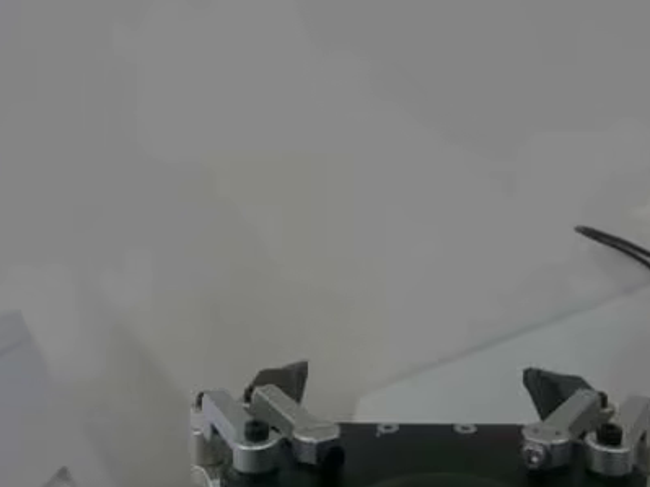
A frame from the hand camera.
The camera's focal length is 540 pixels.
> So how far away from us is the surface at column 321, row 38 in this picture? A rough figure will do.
About 67 centimetres from the camera.
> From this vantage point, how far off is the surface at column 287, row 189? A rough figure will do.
It's roughly 72 centimetres from the lens.
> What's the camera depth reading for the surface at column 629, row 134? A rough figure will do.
64 centimetres, roughly.
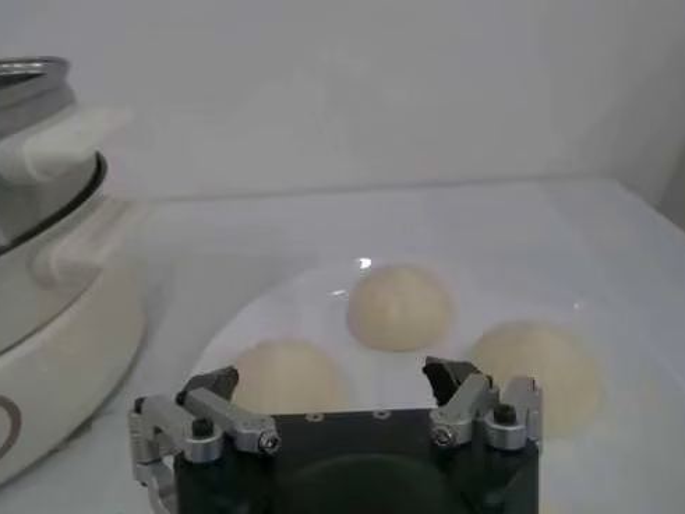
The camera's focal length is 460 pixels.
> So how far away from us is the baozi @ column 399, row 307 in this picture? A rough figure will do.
About 39 centimetres from the camera.
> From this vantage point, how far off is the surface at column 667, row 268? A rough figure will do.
It's roughly 46 centimetres from the lens.
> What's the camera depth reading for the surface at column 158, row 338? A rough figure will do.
39 centimetres, roughly.
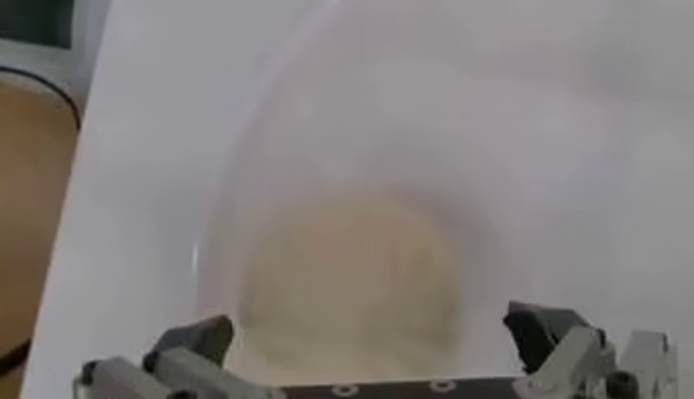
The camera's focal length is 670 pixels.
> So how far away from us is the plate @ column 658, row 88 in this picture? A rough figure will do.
About 24 centimetres from the camera.
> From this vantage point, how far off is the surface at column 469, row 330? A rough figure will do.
It's roughly 25 centimetres from the lens.
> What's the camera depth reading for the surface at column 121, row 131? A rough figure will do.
27 centimetres, roughly.
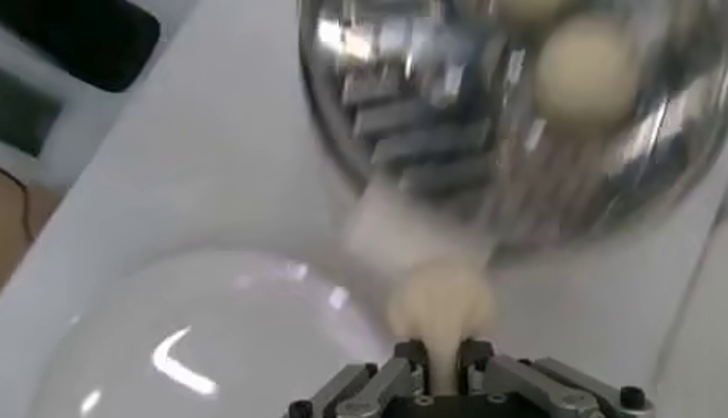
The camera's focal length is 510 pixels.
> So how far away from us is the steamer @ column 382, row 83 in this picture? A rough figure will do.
About 36 centimetres from the camera.
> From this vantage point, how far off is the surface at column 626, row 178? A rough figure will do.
It's roughly 35 centimetres from the lens.
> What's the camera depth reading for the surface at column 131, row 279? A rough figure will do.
44 centimetres, roughly.
